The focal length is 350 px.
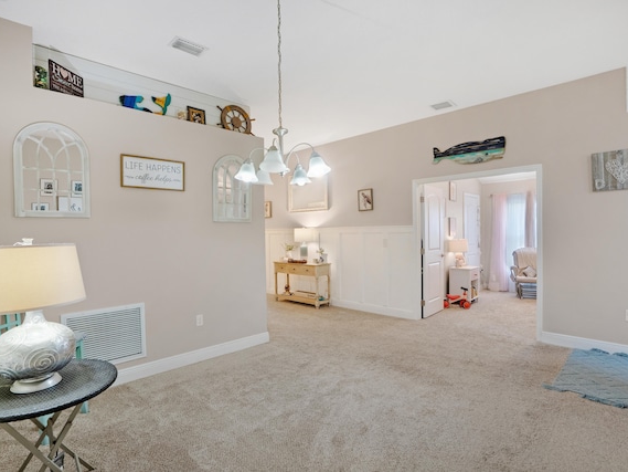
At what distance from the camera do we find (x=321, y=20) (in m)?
2.58

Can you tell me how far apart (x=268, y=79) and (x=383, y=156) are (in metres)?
2.38

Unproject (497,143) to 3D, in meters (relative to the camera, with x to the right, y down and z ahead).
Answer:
(2.18, -1.10, 4.17)

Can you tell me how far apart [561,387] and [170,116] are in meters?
4.24

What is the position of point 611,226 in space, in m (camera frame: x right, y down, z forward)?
(2.95, -0.10, 3.48)

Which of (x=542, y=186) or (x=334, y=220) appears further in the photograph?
(x=334, y=220)

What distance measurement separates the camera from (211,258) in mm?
3669

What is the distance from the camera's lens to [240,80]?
3536 mm

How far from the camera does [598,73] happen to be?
351 cm

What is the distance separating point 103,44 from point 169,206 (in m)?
1.41

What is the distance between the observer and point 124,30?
2647mm

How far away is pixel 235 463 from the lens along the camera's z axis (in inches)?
76.9

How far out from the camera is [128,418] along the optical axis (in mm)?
2441

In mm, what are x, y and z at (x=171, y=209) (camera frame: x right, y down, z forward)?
(-1376, -256, 3378)

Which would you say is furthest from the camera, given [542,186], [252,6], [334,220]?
[334,220]

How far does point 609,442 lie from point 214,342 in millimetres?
3230

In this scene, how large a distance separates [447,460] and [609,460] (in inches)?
35.1

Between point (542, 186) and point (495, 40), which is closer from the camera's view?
point (495, 40)

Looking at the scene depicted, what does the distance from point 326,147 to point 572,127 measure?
3.49m

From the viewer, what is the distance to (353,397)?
2726mm

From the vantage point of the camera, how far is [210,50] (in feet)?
9.73

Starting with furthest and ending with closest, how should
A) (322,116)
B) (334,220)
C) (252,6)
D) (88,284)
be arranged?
(334,220) → (322,116) → (88,284) → (252,6)

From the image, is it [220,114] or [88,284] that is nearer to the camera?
[88,284]
